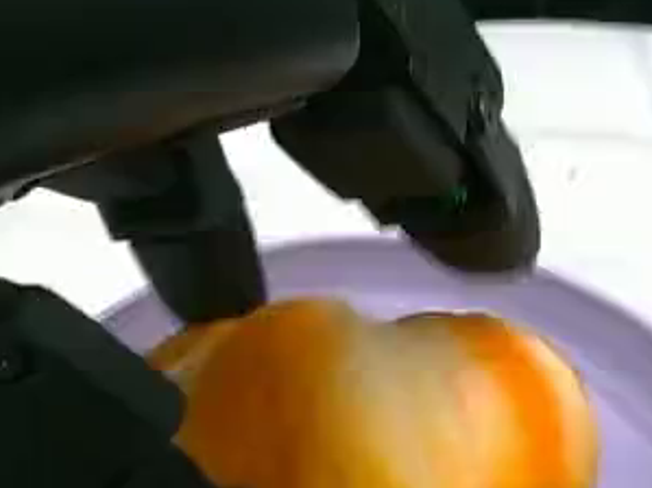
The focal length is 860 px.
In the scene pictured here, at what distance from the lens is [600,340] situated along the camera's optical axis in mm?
251

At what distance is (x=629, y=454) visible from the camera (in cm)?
23.1

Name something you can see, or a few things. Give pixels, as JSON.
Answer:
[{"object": "orange-and-white bread roll", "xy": [384, 456]}]

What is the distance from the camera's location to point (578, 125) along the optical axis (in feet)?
1.273

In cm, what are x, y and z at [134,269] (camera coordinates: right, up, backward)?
(-6.6, -0.9, -30.2)

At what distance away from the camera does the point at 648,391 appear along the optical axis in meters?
0.238

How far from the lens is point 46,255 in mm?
307

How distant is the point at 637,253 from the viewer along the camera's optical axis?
314 mm

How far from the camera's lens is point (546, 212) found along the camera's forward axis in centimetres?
33.3

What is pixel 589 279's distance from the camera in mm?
301
